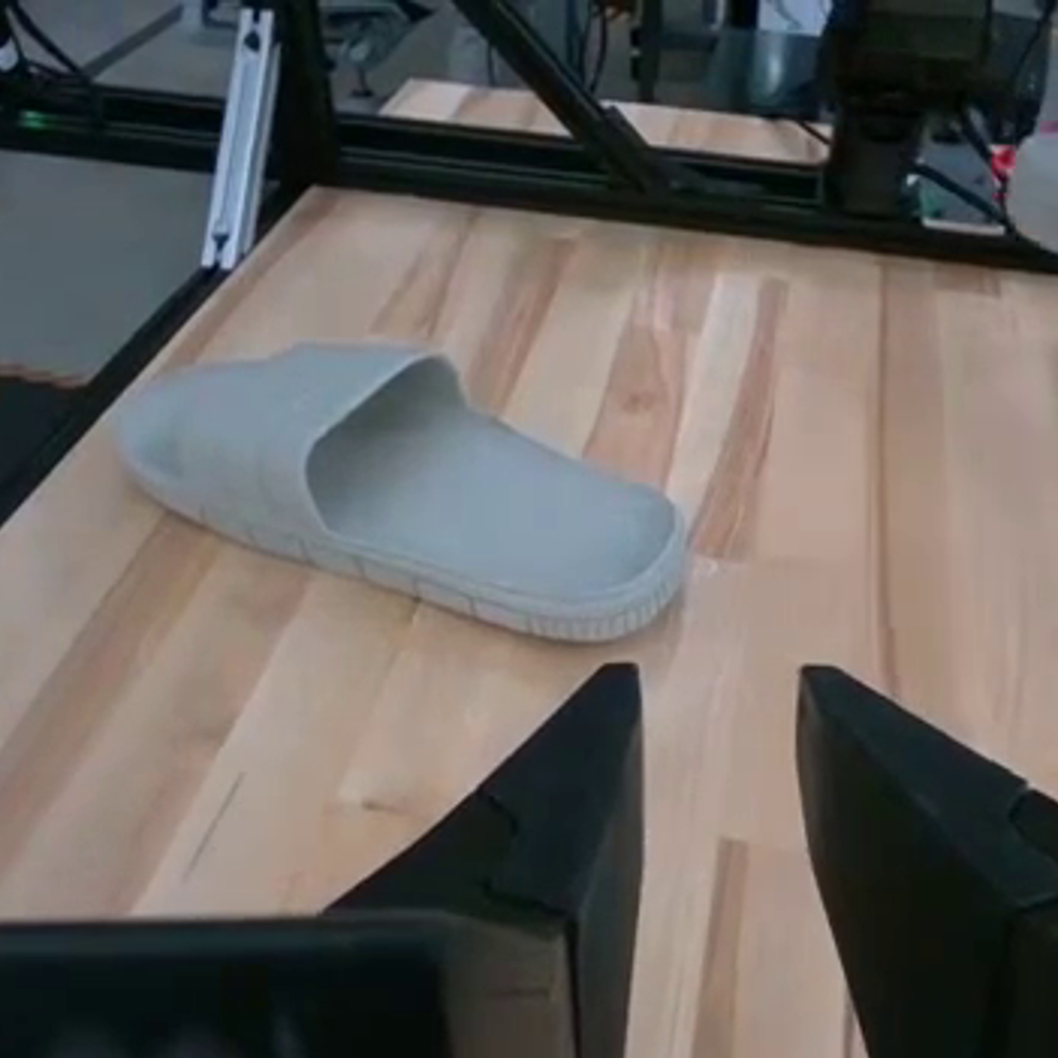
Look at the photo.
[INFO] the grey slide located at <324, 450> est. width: 10 centimetres.
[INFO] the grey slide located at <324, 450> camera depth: 39 centimetres.
